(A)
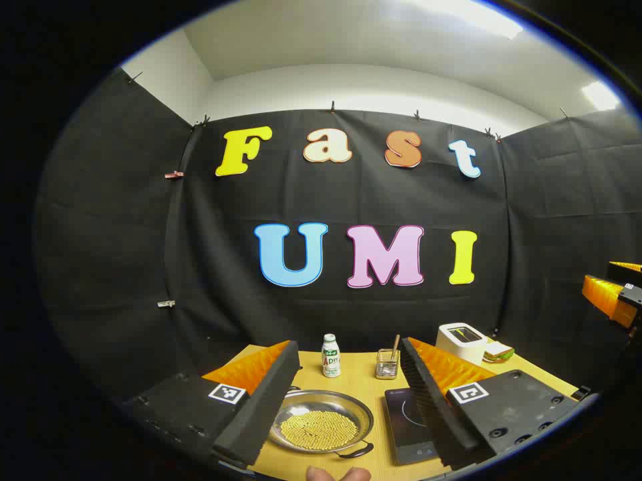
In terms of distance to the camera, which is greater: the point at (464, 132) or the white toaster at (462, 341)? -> The point at (464, 132), by depth.
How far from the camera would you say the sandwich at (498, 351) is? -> Its depth is about 18.4 in.
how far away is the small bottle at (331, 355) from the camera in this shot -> About 24.9 in.
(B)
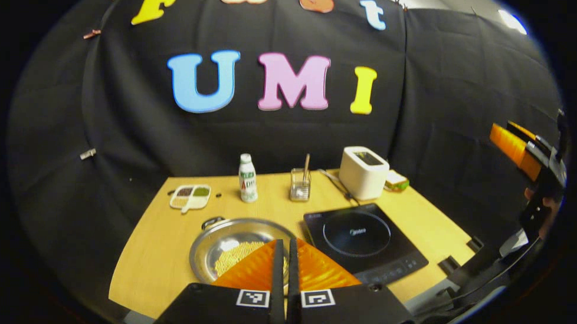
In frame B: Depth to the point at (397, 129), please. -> Looks like 43.1 in.
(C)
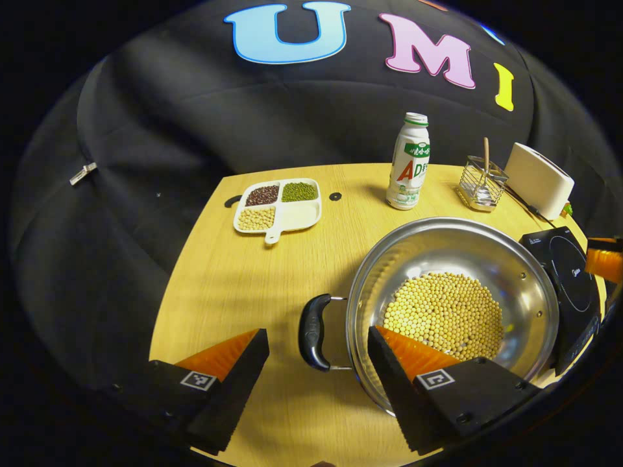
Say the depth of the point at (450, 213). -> Around 13.9 in.
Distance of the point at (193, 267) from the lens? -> 11.9 in from the camera.
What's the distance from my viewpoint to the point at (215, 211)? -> Around 16.4 in.
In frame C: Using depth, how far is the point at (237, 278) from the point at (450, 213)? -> The distance is about 16.2 in.
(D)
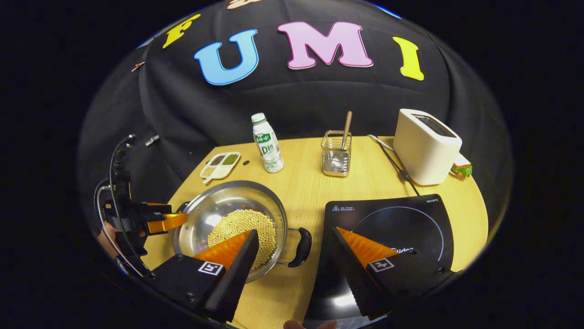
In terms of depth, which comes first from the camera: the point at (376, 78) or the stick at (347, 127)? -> Going with the stick at (347, 127).
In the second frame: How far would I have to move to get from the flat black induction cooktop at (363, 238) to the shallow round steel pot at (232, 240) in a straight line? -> Approximately 14.0 in.
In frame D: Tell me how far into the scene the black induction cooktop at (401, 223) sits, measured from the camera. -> That's 7.7 in.
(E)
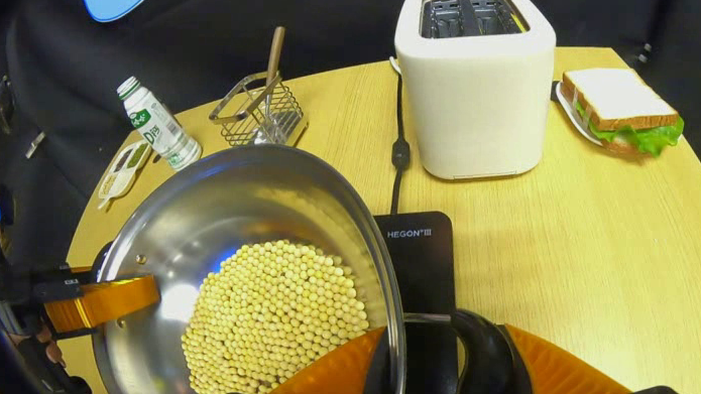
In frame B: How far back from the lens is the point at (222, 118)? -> Estimated at 32.2 in.
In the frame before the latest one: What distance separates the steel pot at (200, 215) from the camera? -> Somewhere near 11.4 in.
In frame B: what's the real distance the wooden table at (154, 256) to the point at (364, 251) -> About 23.4 in, straight-line.
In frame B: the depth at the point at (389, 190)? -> I'd estimate 29.4 in.
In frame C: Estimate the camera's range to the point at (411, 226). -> 9.0 in, roughly.
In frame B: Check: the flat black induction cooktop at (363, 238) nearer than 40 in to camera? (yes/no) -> Yes
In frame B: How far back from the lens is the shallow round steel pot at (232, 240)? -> Depth: 18.2 in.
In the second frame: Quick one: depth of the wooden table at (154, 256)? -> The camera is 15.3 in from the wooden table at (154, 256).
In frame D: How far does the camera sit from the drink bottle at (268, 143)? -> I'd estimate 15.6 in.
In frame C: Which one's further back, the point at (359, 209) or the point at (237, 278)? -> The point at (359, 209), it's more distant.
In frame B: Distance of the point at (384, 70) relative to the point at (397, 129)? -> That's roughly 17.6 in.
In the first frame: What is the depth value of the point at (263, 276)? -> Approximately 37.6 in.
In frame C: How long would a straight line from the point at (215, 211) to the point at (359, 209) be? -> The distance is about 11.9 in.
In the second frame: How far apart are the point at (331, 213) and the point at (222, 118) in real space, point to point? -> My estimate is 25.8 in.
